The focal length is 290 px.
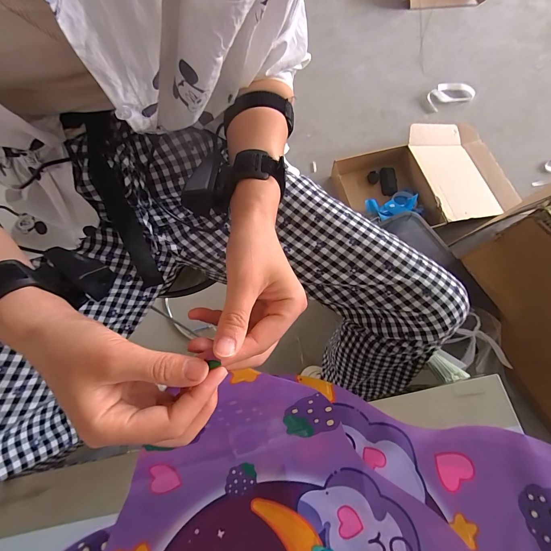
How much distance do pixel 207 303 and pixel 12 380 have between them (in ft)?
1.840

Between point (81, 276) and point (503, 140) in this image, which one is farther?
point (503, 140)

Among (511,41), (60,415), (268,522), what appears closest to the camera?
(268,522)

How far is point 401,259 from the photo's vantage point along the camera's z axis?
1.262ft

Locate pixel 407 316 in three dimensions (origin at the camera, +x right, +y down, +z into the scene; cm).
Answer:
(17.6, 5.5, 39.1)

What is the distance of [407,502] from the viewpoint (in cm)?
35.6

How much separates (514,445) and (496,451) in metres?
0.025

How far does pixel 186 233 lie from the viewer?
407 mm

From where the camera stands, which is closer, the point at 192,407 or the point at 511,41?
the point at 192,407

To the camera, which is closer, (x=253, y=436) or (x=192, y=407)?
(x=192, y=407)

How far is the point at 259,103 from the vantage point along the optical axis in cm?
30.3

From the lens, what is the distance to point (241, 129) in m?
0.299

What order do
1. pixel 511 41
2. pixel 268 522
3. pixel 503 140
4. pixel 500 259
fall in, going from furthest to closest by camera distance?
pixel 511 41, pixel 503 140, pixel 500 259, pixel 268 522

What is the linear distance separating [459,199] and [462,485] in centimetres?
87.6

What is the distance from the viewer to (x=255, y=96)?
30.3 centimetres

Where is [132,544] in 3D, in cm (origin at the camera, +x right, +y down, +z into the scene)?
(-17.2, 32.3, 35.2)

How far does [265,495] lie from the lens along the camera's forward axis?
1.185ft

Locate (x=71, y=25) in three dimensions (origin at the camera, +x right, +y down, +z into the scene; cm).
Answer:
(-11.8, -14.4, 16.9)

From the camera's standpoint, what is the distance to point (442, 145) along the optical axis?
1037 millimetres

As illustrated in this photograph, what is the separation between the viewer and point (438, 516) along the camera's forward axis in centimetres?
35.1

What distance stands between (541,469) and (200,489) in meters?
0.419

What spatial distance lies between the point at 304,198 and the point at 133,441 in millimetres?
335

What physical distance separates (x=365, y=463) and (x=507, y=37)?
182.6 centimetres
